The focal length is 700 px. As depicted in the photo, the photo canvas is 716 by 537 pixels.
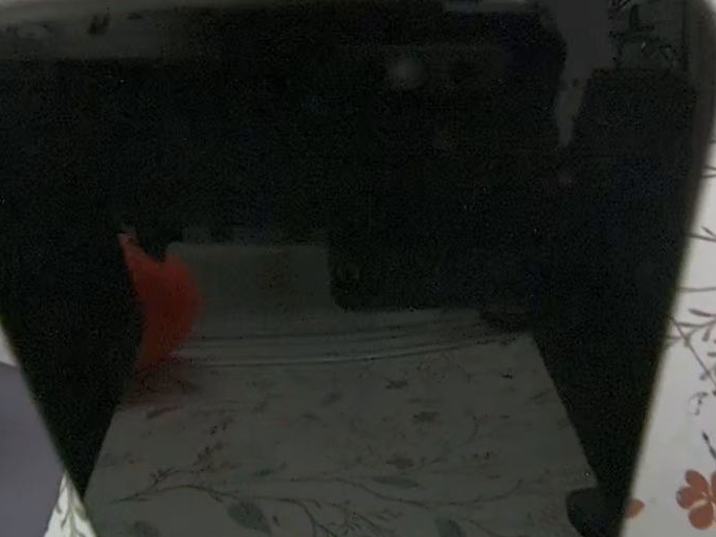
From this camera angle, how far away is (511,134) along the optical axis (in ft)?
0.202

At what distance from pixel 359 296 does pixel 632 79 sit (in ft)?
0.104

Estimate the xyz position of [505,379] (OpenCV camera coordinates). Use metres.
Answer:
(0.016, 0.011, 0.079)

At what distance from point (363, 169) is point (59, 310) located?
0.112ft

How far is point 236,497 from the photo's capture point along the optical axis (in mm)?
89

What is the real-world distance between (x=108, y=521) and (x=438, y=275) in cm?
5.4

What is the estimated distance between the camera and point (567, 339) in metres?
0.076

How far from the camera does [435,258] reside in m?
0.069

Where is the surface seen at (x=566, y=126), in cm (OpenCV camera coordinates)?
(1.8, -1.2, 6.1)

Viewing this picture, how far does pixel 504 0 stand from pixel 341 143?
1.7 cm

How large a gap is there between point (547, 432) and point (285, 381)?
0.032m

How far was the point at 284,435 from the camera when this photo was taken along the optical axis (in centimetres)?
8.3

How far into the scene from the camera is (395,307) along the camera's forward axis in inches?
2.86

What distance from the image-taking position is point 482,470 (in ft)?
0.290

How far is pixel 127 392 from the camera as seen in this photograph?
7.8 centimetres

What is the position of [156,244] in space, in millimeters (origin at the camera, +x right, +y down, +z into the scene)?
(-19, -2, 67)

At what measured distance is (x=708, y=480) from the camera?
0.706ft

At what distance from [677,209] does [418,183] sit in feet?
0.082
